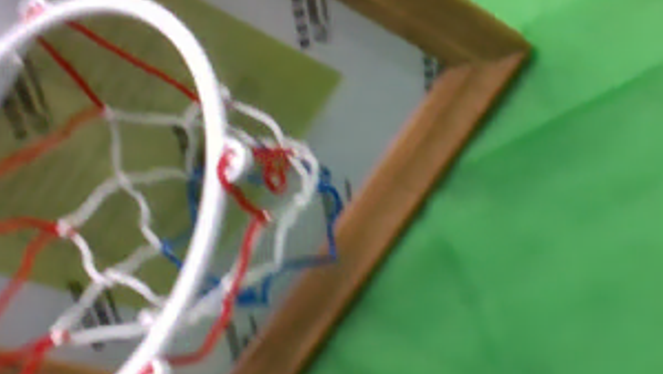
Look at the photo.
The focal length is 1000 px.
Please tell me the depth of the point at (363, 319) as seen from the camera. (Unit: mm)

507 mm

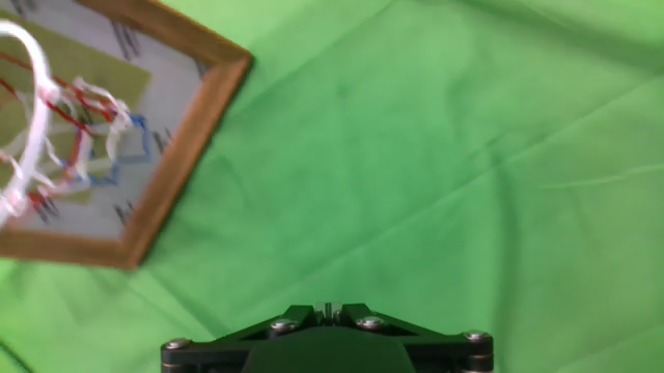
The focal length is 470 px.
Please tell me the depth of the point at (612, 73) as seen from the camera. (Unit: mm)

381 mm

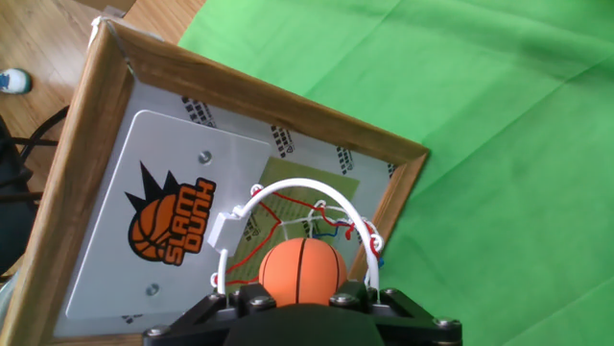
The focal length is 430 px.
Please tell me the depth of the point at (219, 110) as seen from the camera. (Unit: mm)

327 mm

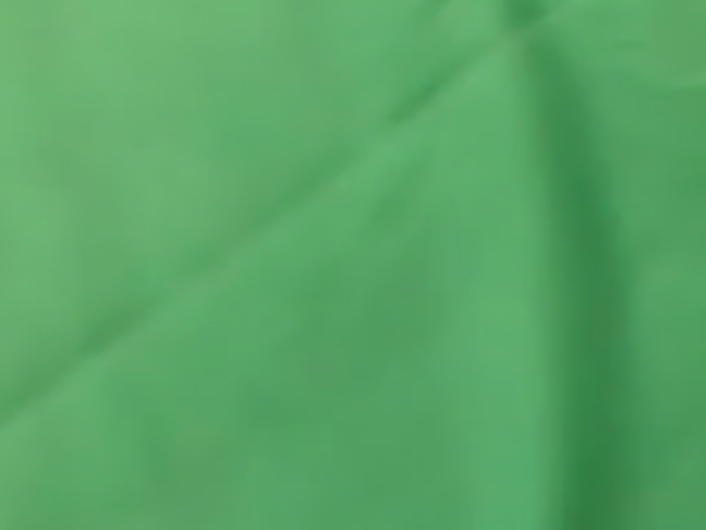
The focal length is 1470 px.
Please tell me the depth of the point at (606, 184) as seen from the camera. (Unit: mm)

344 mm

